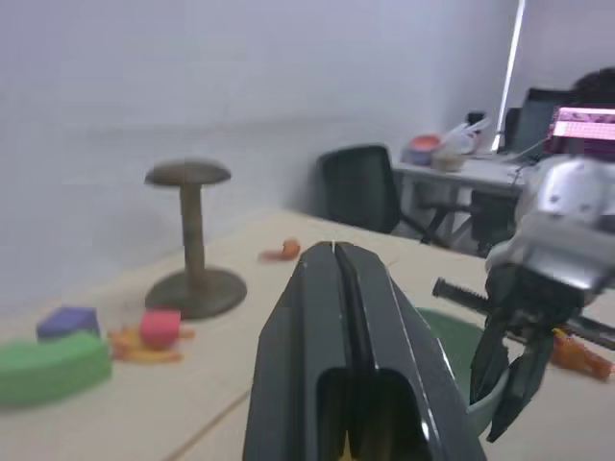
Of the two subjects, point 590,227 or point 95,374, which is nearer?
point 590,227

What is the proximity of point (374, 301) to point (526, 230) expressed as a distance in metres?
0.21

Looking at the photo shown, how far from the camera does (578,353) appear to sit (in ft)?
1.50

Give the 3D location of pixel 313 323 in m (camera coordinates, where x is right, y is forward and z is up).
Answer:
(0.001, 0.062, -0.015)

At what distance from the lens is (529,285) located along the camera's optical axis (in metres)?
0.23

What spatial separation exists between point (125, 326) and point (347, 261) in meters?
0.53

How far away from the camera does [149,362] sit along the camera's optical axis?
0.46m

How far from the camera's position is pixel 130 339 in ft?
1.60

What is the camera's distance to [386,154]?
3.798 feet

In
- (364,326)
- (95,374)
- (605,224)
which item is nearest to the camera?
(364,326)

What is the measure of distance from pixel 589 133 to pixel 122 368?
141.7cm

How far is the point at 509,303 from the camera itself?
23.6cm

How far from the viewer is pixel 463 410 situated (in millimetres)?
58

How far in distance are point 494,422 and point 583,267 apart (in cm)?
10.6

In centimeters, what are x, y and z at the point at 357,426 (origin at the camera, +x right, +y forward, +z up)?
(0.8, 6.3, -3.3)

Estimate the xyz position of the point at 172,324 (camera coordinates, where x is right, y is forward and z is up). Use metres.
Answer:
(-0.169, 0.476, -0.116)

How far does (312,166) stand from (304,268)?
2.983ft

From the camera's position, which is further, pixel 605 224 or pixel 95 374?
pixel 95 374

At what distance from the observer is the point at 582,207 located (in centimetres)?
22.2

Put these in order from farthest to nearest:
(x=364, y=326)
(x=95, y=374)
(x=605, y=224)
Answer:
1. (x=95, y=374)
2. (x=605, y=224)
3. (x=364, y=326)

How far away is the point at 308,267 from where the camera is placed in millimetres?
76
